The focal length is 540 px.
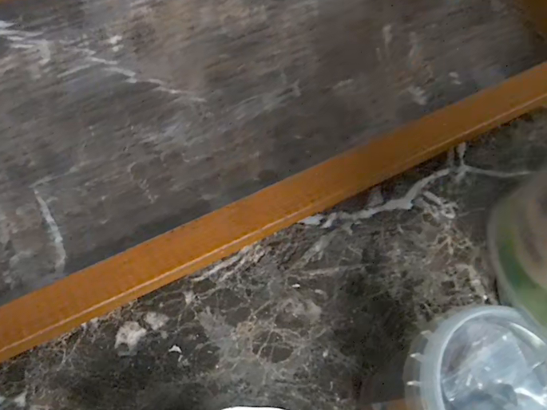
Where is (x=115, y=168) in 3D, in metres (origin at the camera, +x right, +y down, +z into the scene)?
(-0.083, -0.018, 0.272)

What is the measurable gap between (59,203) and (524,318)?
20.5 cm

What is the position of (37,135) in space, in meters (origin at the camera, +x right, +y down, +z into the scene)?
(-0.123, -0.035, 0.265)

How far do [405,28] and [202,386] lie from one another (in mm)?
252

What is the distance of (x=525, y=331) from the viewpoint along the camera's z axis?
0.766 feet

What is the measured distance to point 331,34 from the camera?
359 millimetres

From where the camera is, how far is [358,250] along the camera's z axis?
30.2 centimetres

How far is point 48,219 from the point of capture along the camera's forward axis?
0.814 feet

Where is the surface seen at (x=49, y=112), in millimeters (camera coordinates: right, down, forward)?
(-119, -47, 273)

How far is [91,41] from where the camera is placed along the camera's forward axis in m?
0.30

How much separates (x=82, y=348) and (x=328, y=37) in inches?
9.12

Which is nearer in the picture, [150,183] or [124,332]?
[124,332]

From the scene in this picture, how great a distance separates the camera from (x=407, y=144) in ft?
1.02

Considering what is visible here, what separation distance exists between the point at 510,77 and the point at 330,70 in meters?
0.12

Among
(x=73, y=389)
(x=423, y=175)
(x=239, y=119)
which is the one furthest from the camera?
(x=423, y=175)

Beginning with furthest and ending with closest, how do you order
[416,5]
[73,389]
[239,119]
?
[416,5]
[239,119]
[73,389]

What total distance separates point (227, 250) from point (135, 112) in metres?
0.10

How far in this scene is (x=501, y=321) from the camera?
233 mm

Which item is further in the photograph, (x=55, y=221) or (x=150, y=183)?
(x=150, y=183)

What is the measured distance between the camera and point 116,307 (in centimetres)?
24.4

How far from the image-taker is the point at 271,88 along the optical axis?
327 millimetres

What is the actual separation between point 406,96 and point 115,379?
0.23 meters
